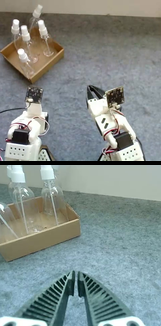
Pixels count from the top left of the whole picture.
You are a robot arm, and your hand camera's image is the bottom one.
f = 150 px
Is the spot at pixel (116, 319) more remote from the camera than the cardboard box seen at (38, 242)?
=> no
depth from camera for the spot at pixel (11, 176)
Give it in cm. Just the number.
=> 27.2
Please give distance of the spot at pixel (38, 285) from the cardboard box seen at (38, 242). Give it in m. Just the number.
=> 0.082
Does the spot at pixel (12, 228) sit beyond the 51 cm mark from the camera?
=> no
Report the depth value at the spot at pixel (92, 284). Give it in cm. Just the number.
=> 10.5
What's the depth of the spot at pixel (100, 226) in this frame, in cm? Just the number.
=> 33.7
